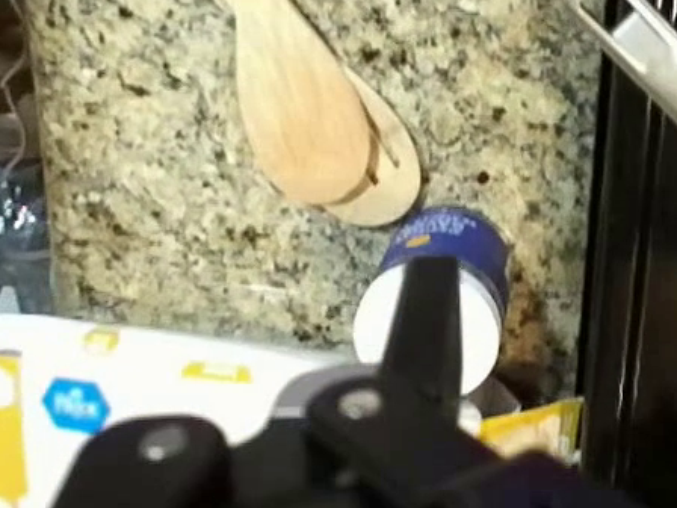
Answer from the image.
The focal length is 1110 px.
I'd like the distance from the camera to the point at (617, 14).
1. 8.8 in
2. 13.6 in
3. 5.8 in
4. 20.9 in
2
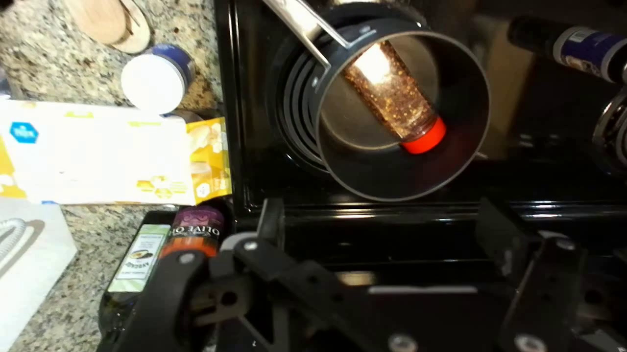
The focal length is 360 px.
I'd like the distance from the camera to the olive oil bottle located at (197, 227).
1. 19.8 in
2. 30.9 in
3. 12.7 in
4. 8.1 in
1
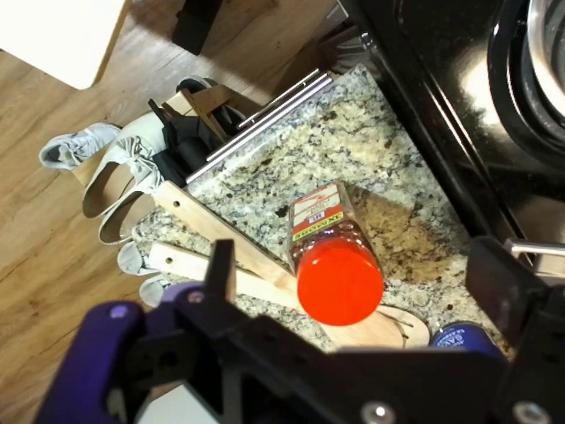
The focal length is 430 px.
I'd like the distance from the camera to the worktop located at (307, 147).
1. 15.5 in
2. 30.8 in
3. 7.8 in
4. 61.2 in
1
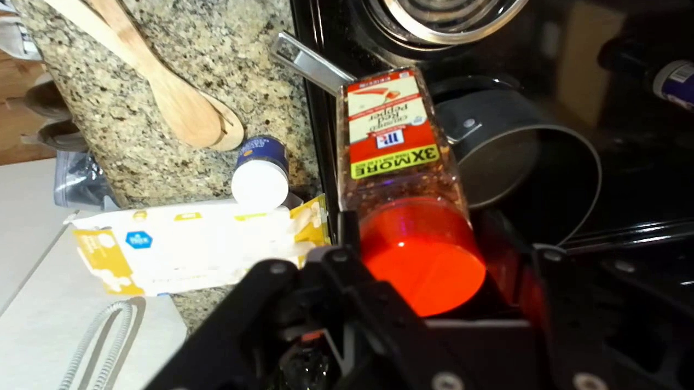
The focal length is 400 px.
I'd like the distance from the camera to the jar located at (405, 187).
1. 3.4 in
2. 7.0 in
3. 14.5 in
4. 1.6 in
2
